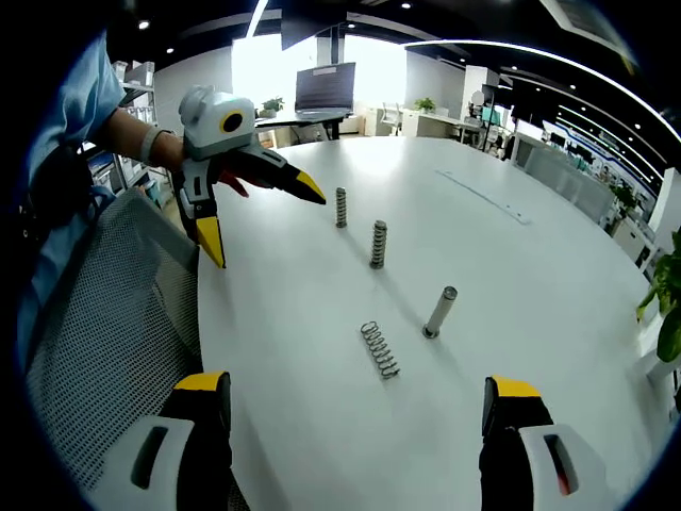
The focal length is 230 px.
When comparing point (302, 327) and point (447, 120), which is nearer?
point (302, 327)

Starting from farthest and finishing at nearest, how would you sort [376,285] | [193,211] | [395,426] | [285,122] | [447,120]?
[447,120] > [285,122] > [376,285] > [193,211] > [395,426]

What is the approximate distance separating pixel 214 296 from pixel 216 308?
0.02m

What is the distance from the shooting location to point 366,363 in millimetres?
180

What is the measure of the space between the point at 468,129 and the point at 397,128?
1354mm

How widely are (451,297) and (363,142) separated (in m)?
0.81

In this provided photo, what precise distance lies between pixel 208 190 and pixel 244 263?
0.11 metres

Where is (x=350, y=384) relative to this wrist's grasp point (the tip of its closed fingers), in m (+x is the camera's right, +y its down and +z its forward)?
(-0.004, 0.031, 0.040)

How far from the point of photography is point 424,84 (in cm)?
319.0

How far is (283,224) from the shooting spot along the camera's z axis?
0.34 m

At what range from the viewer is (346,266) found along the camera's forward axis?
10.48 inches

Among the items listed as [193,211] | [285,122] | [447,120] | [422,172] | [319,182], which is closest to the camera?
[193,211]

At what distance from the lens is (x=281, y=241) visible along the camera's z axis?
30.3cm

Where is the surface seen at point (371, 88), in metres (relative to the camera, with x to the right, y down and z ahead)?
(0.432, -3.601, 3.412)

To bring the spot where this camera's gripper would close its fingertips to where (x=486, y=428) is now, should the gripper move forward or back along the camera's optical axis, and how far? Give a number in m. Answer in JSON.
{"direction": "back", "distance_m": 0.062}

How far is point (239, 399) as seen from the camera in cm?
14.8

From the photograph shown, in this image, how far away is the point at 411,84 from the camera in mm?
3205

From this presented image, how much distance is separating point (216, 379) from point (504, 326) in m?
0.26

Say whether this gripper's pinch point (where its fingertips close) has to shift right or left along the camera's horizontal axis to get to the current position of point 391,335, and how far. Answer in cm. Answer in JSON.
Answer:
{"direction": "right", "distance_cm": 3.4}

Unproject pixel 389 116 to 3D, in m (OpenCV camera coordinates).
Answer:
(0.765, -2.951, 3.570)

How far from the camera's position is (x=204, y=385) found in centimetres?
7.7

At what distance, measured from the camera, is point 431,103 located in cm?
305.2

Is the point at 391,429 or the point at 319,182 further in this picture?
the point at 319,182

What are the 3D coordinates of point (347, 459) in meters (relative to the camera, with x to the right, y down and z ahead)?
(-0.002, 0.136, 0.120)

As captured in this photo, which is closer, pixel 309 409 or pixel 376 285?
pixel 309 409

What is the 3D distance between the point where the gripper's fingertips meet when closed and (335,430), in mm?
60

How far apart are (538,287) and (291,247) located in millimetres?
357
